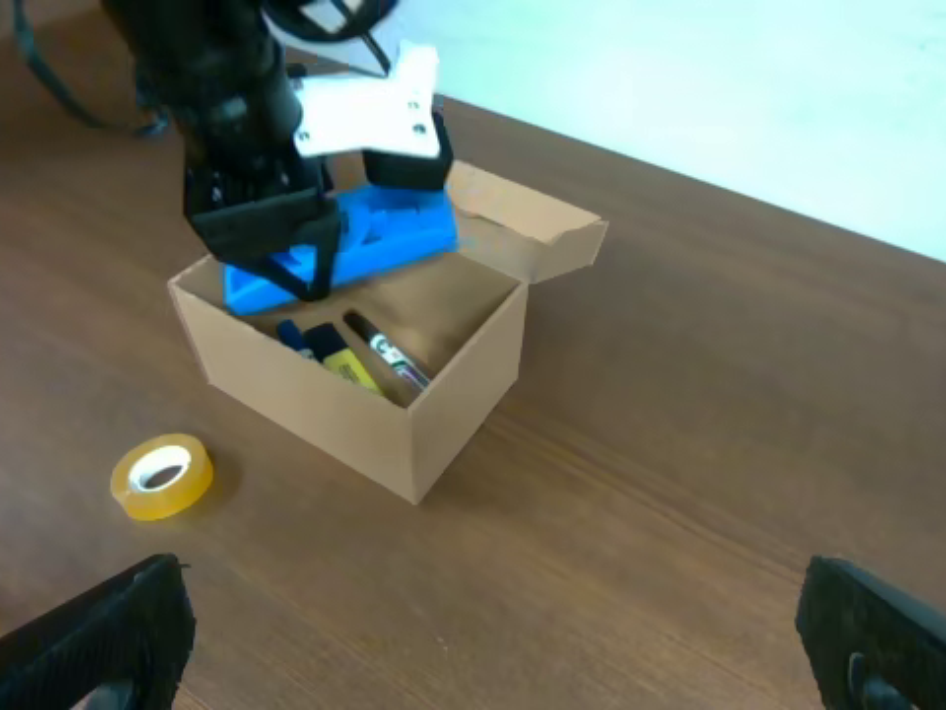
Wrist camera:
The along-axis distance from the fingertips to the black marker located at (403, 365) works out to 37 cm.
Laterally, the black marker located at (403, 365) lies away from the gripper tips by 8 cm left.
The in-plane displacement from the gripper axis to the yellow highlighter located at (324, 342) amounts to 14 cm left and 13 cm down.
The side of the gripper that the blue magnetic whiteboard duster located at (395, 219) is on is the left.
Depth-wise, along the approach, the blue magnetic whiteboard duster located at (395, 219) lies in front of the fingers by 31 cm.
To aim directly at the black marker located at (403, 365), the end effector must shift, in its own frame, down.
